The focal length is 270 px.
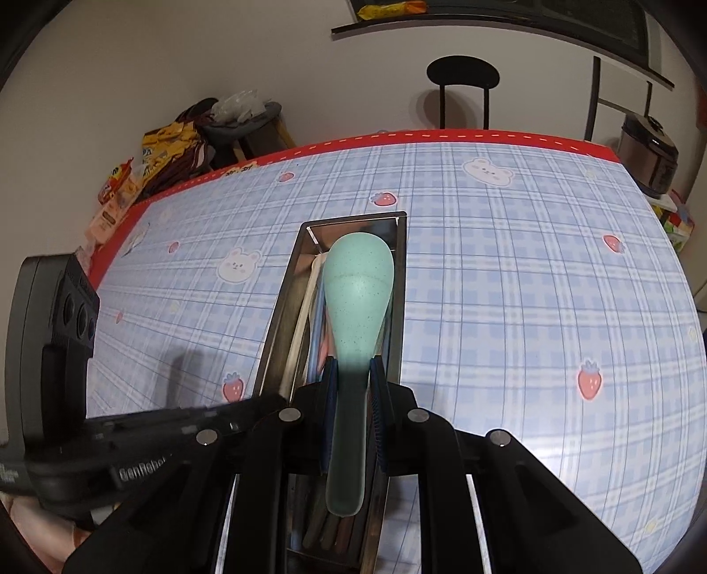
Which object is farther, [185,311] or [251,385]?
[185,311]

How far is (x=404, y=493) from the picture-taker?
141mm

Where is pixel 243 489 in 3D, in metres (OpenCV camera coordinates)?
(-0.023, 0.042, 0.044)

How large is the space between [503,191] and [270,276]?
273mm

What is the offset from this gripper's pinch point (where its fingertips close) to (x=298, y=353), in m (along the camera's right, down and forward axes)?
(-0.040, 0.007, 0.067)

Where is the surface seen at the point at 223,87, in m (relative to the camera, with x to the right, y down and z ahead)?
(-0.593, -0.954, 0.881)

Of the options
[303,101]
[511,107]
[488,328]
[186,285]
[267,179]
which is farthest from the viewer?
[303,101]

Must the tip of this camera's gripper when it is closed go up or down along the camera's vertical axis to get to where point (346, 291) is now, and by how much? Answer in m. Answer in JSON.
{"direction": "up", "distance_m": 0.038}

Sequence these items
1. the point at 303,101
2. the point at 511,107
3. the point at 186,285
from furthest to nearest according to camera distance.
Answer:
the point at 303,101 > the point at 511,107 > the point at 186,285

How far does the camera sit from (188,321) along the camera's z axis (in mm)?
278

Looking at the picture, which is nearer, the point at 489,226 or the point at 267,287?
the point at 489,226

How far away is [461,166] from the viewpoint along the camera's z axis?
293 millimetres

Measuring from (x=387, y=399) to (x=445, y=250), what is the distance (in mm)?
183

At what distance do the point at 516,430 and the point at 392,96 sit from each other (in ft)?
3.772

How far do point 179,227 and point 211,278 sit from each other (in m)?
0.206

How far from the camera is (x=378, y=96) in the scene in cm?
88.2

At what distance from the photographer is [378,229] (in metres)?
0.229

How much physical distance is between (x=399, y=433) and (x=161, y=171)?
983 mm

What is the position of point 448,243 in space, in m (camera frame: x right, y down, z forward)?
(0.089, -0.046, 0.236)

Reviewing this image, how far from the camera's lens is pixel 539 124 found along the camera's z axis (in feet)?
2.540

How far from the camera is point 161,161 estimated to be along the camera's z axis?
0.682 meters

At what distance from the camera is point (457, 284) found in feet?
0.698

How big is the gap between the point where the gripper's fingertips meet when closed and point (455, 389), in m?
0.087

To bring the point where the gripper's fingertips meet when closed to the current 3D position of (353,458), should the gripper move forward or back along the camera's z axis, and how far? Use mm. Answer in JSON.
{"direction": "back", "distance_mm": 44}

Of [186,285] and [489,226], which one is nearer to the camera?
[489,226]

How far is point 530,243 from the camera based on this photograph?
212mm

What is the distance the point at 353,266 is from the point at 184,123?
113.7cm
